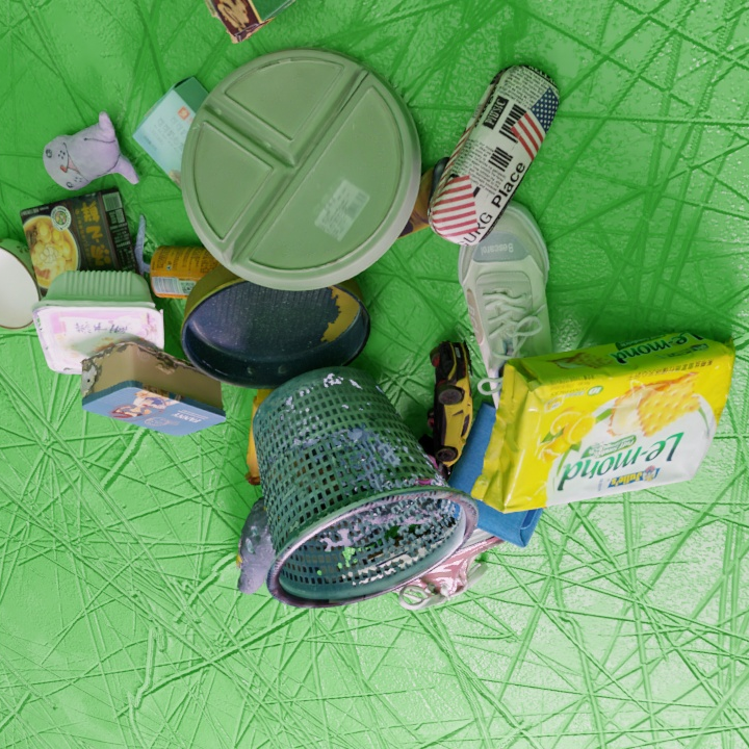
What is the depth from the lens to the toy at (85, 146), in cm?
103.7
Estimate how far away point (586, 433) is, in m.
0.870
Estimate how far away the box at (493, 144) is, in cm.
84.7
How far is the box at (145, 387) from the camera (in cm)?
111.1
